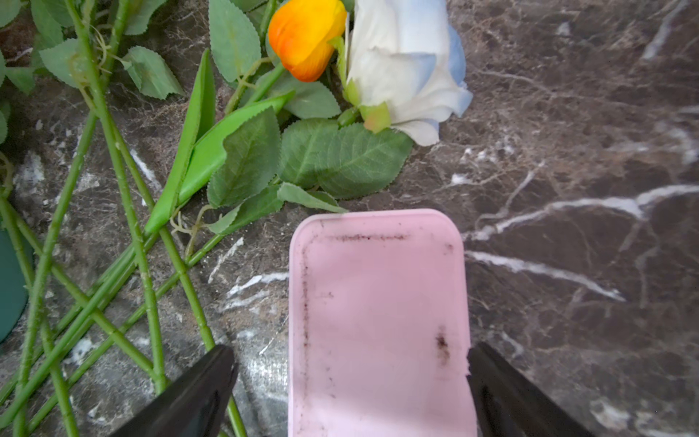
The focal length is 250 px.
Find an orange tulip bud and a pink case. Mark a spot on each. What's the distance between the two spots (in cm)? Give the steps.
Orange tulip bud: pixel (307, 23), depth ≈ 12.9 cm
Pink case: pixel (379, 337), depth ≈ 12.2 cm
Offset in the image plane ≈ 15.6 cm
Depth offset = 12.9 - 12.2 = 0.7 cm
Straight-line distance = √(offset in the image plane² + depth offset²) = √(15.6² + 0.7²) = 15.6 cm
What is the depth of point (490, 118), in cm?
15.0
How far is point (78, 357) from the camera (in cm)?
18.1
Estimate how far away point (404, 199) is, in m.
0.15
